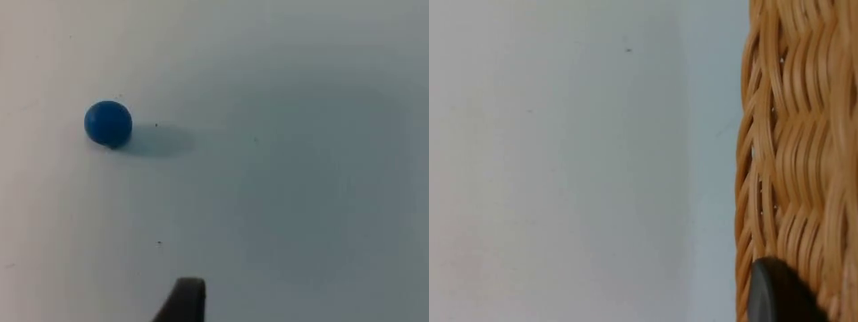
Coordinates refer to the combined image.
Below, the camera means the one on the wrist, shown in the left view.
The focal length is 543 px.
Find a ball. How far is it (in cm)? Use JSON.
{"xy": [109, 124], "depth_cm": 49.0}
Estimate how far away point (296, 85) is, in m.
0.574
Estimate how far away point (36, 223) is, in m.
0.463
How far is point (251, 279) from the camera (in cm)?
42.1
